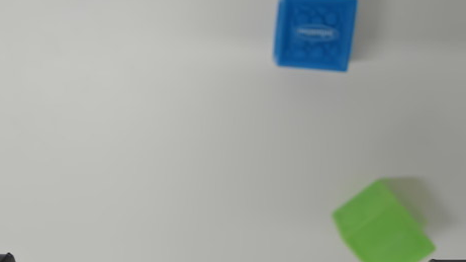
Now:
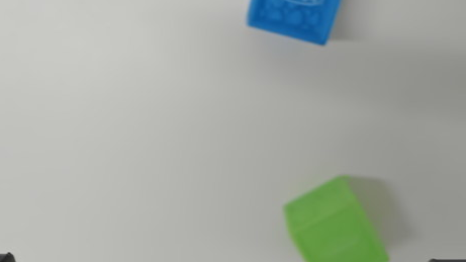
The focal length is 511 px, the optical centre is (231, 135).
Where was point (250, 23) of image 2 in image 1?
[279, 64]
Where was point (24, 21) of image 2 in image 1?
[86, 90]
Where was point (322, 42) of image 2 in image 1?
[344, 69]
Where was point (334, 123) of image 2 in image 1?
[365, 134]
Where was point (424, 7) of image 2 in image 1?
[428, 21]
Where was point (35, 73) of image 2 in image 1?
[101, 132]
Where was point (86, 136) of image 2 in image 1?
[151, 178]
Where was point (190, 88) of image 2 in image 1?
[234, 124]
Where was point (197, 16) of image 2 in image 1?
[231, 62]
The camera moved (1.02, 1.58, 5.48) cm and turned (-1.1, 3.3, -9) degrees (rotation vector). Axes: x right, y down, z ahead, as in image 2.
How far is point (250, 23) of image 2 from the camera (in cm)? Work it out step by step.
Match in image 1: (279, 64)
Lens distortion: small
With the camera's turn undone = (279, 64) rotated by (1.1, -3.3, 9) degrees = (261, 60)
Disparity in y = 60 - 23 = 37 px
Pixels from centre = 60 - 135 = -75 px
Depth = (focal length · move down - pixels from centre · move ahead) / disparity = (511 · 1.58 - (-75) · 5.48) / 37 = (807.38 - (-411)) / 37 = 1218.38 / 37 = 32.9 cm
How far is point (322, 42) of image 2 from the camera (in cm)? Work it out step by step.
Match in image 1: (344, 69)
Lens distortion: small
With the camera's turn undone = (344, 69) rotated by (1.1, -3.3, 9) degrees = (323, 76)
Disparity in y = 76 - 42 = 34 px
Pixels from centre = 76 - 135 = -59 px
Depth = (focal length · move down - pixels from centre · move ahead) / disparity = (511 · 1.58 - (-59) · 5.48) / 34 = (807.38 - (-323.32)) / 34 = 1130.7 / 34 = 33.3 cm
